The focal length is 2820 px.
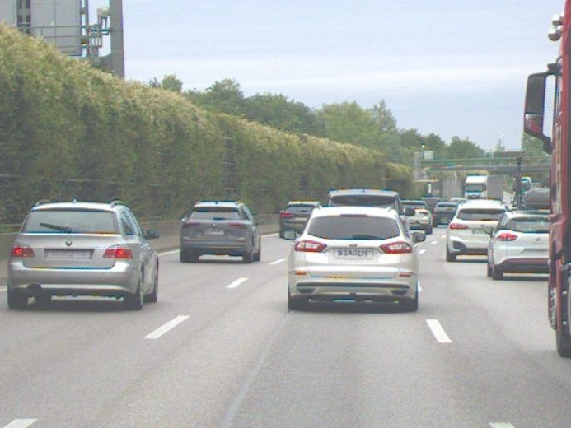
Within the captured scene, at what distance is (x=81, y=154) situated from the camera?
61.3m

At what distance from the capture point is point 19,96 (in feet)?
171

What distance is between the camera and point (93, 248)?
36.4m

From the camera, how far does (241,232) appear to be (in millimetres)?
65650

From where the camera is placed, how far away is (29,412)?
19.9m
